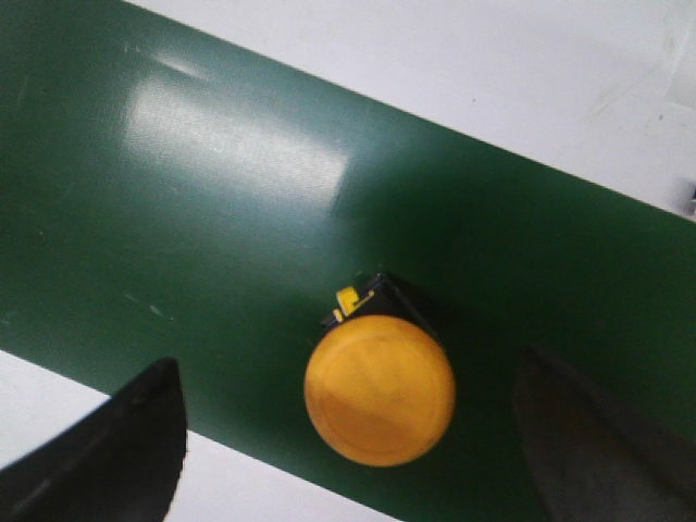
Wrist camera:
Compute the lateral displacement of the yellow button from the center of the fingertips. (in millimetres) A rough figure will do. 6 millimeters right.
Tell me the along-axis distance from the gripper's tips to the yellow button. (in millimetres) A rough figure will do. About 15 millimeters.
